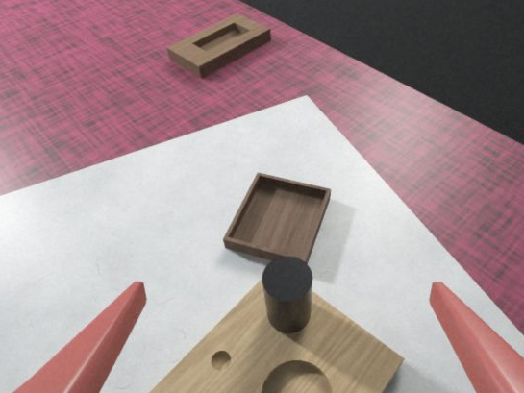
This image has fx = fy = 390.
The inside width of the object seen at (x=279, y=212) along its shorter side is 6.2 centimeters.
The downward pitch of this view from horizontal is 49°.
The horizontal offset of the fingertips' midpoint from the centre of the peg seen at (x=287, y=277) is 5.0 centimeters.
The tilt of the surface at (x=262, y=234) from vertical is 90°.
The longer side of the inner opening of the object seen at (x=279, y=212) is 7.0 centimeters.
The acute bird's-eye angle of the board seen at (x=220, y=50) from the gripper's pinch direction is 46°.
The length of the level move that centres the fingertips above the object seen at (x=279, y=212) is 13.7 centimeters.
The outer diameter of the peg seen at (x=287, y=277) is 3.0 centimeters.
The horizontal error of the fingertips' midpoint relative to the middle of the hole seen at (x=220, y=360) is 4.9 centimeters.
